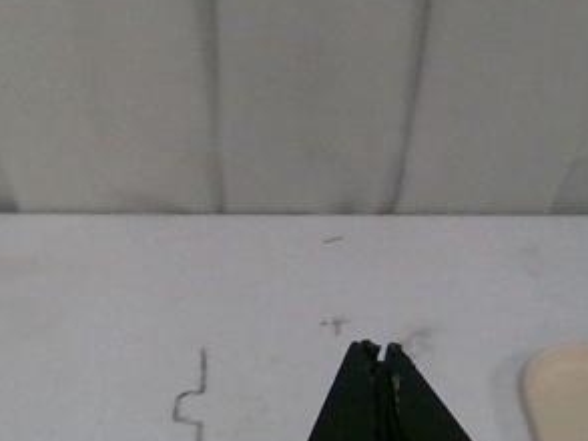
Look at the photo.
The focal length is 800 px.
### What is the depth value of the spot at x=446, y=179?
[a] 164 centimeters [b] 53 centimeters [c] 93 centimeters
[b]

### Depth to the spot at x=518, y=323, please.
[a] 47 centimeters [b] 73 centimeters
[a]

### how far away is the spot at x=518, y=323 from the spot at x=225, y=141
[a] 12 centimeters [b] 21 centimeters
[b]

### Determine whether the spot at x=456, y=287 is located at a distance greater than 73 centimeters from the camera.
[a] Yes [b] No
[b]

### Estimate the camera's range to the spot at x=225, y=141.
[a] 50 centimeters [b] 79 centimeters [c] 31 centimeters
[a]

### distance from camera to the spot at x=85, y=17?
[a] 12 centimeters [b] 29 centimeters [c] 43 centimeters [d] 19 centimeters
[c]

